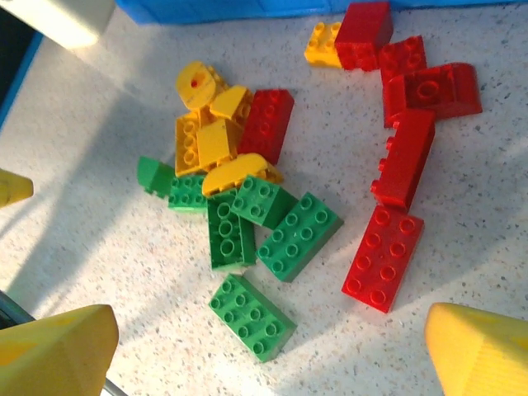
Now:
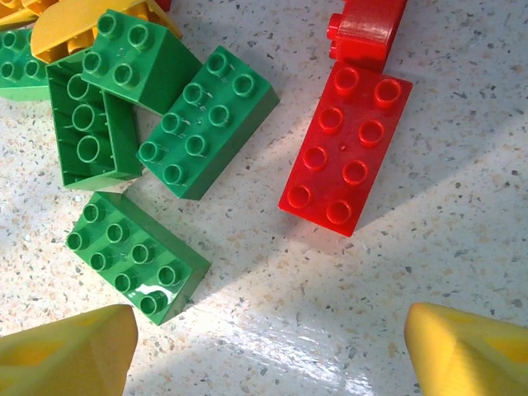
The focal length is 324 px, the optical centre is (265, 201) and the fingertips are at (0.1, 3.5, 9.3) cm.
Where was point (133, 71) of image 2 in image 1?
[260, 209]
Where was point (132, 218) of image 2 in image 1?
[249, 291]
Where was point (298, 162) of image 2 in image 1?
[353, 264]
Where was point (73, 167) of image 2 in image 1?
[217, 257]
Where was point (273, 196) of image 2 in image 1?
[339, 283]
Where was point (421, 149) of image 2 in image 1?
[437, 258]
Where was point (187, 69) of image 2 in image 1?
[288, 204]
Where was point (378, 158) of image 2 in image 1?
[403, 265]
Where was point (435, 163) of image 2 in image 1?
[447, 268]
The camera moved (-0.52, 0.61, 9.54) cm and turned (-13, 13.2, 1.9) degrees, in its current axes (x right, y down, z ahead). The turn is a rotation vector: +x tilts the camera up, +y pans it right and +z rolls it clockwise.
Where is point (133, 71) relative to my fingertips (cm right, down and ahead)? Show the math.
In image 1: (260, 209)
Lens distortion: small
Without the rotation = (260, 209) rotated by (13, -13.2, -1.9) degrees = (181, 135)
Disparity in y = 135 - 71 = 64 px
Pixels from centre = 135 - 201 = -66 px
Depth = (focal length * move down - pixels from centre * move ahead) / disparity = (324 * 0.61 - (-66) * 9.54) / 64 = (197.64 - (-629.64)) / 64 = 827.28 / 64 = 12.9 cm
Right of the camera = (x - centre x) * depth / focal length = (133 - 265) * 12.9 / 324 = -5.3 cm
Down from the camera = (y - centre y) * depth / focal length = (71 - 201) * 12.9 / 324 = -5.2 cm
From the fingertips = (right, down, depth) - fingertips = (-5.3, -5.2, 12.9) - (0.1, 3.5, 9.3) = (-5.4, -8.7, 3.6) cm
Between the fingers? no
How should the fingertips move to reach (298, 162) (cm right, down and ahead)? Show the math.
In image 1: (353, 264)
Lens distortion: small
Without the rotation = (353, 264) rotated by (13, -13.2, -1.9) degrees = (276, 187)
Disparity in y = 187 - 162 = 25 px
Pixels from centre = 187 - 201 = -14 px
Depth = (focal length * move down - pixels from centre * move ahead) / disparity = (324 * 0.61 - (-14) * 9.54) / 25 = (197.64 - (-133.56)) / 25 = 331.2 / 25 = 13.2 cm
Right of the camera = (x - centre x) * depth / focal length = (298 - 265) * 13.2 / 324 = 1.3 cm
Down from the camera = (y - centre y) * depth / focal length = (162 - 201) * 13.2 / 324 = -1.6 cm
From the fingertips = (right, down, depth) - fingertips = (1.3, -1.6, 13.2) - (0.1, 3.5, 9.3) = (1.2, -5.1, 3.9) cm
Between the fingers? no
